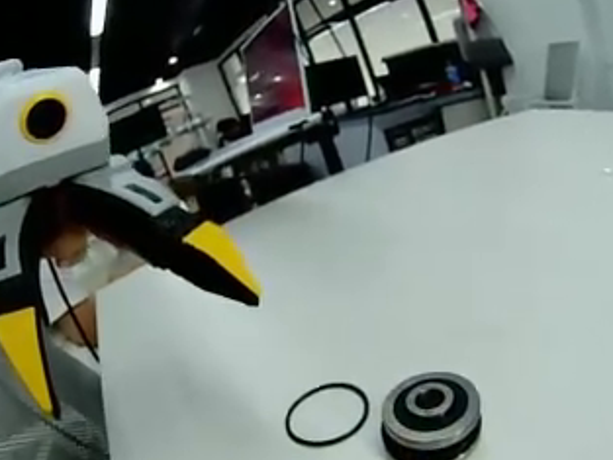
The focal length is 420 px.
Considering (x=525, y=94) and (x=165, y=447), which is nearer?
(x=165, y=447)

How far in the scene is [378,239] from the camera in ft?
1.319

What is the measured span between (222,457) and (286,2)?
0.781 meters

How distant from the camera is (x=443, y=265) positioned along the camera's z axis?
12.25 inches

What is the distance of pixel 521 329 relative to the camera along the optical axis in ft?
0.682

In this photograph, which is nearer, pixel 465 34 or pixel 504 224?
pixel 504 224

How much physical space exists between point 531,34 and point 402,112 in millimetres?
977

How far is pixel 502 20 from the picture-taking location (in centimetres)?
209.1

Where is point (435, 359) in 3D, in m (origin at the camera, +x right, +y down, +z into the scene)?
(0.071, 0.068, 0.209)

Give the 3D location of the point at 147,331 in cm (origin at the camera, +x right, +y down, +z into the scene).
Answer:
(-15.2, 9.3, 36.5)

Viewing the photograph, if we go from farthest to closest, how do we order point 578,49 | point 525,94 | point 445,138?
point 525,94
point 578,49
point 445,138

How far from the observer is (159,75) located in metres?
4.913

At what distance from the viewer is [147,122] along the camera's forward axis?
3404mm

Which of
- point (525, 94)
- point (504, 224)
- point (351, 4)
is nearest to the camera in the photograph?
point (504, 224)

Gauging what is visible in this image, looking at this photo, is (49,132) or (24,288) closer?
(24,288)

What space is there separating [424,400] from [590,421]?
78mm

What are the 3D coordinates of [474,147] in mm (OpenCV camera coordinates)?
(299, -159, 694)

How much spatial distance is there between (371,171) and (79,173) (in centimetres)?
57.0

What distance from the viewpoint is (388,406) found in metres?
0.159

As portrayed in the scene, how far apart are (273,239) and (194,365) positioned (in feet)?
0.813

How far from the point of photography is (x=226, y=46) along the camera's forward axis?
498.8cm

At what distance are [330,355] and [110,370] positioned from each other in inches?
7.90

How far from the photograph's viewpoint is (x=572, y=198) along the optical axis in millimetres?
366
